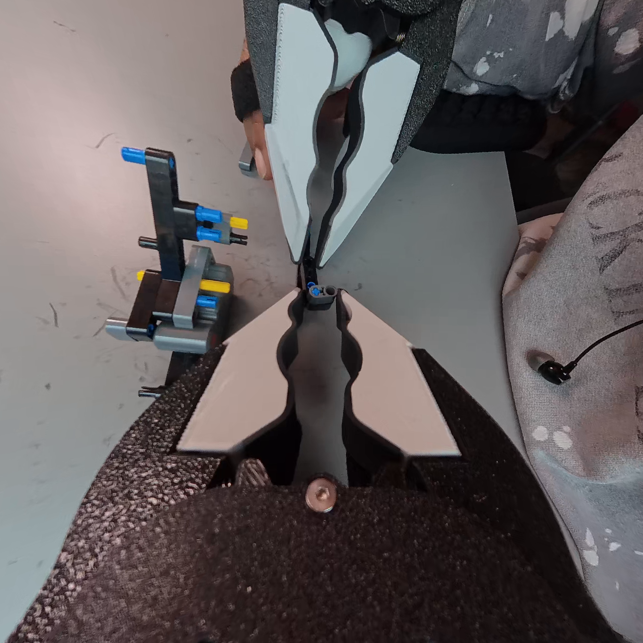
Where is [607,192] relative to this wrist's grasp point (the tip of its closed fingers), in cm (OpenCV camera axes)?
(18.0, -6.7, 1.7)

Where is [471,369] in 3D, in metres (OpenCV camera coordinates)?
(0.099, 0.032, 0.178)

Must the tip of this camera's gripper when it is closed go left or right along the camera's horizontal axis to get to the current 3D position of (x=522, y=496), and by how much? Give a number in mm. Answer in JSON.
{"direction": "right", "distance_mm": 41}

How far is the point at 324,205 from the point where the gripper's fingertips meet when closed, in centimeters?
8.5

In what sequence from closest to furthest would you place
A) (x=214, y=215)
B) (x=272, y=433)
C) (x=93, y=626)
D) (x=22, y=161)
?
(x=93, y=626) < (x=272, y=433) < (x=214, y=215) < (x=22, y=161)

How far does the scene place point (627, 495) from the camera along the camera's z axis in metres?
0.133

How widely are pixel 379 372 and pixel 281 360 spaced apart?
0.035m

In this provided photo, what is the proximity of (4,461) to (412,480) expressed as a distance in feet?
0.566

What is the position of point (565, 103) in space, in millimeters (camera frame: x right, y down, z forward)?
(245, -220, 272)

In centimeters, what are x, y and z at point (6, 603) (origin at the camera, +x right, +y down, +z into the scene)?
(-12.3, 11.0, 10.5)

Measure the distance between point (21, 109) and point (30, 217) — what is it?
0.088 m

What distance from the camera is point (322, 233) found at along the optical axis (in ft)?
0.485

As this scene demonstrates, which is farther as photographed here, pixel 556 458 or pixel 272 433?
pixel 556 458

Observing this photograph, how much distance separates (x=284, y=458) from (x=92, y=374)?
106mm

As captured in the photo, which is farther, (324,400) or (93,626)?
(324,400)

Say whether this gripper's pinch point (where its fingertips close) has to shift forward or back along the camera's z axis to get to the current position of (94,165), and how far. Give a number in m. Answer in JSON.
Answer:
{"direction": "forward", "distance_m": 0.022}

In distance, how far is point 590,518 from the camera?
0.147 metres

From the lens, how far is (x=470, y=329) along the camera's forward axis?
188 mm

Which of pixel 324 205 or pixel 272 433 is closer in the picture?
pixel 272 433

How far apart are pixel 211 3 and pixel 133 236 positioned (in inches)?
10.12

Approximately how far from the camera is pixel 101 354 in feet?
0.461

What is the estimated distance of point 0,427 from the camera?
123 millimetres

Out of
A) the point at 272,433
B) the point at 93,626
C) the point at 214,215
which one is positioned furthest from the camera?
the point at 214,215

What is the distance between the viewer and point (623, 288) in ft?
0.491

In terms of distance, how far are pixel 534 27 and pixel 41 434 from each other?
426 millimetres

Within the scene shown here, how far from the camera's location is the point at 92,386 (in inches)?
5.31

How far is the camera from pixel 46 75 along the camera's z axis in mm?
190
